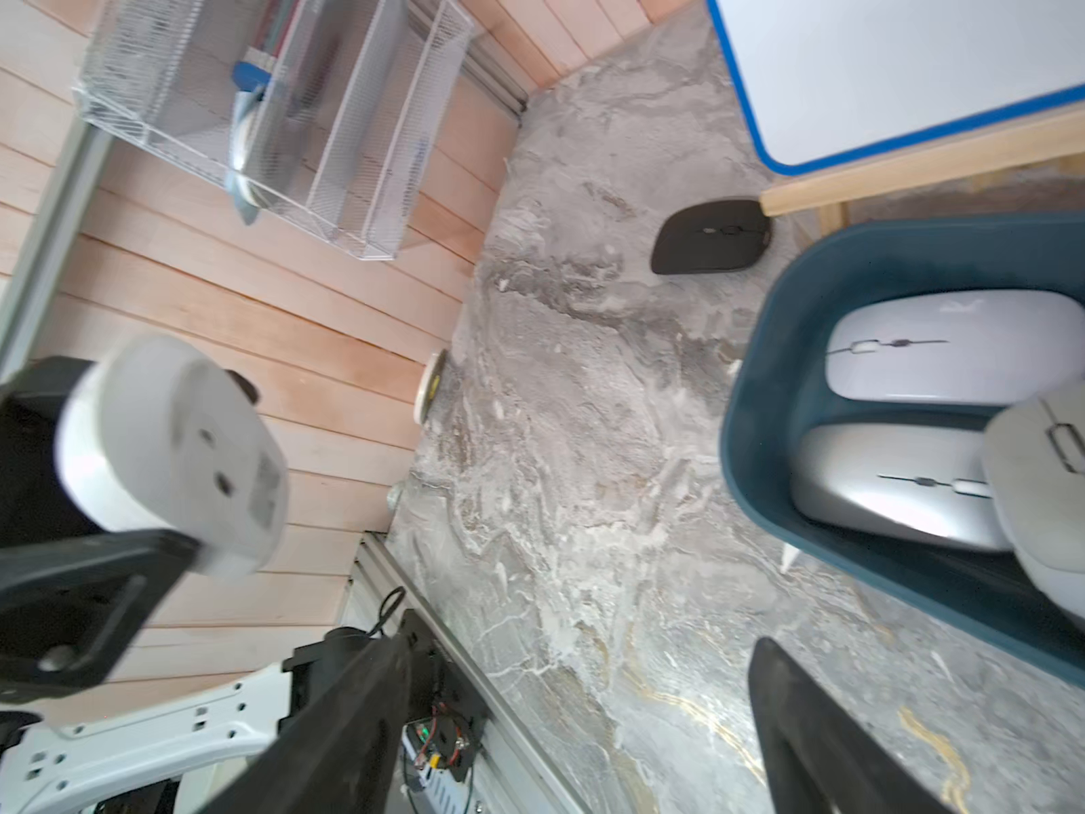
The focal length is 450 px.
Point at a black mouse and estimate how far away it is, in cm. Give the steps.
Location: (714, 235)
Edges: (708, 202), (712, 272)
Apparent span = √((712 − 708)² + (272 − 202)²) = 70 px
Real span ≈ 5.7 cm
Depth = focal length × real span ÷ apparent span = 450 × 5.7 ÷ 70 = 36.6 cm
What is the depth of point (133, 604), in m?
0.147
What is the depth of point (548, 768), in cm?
38.3
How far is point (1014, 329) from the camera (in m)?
0.225
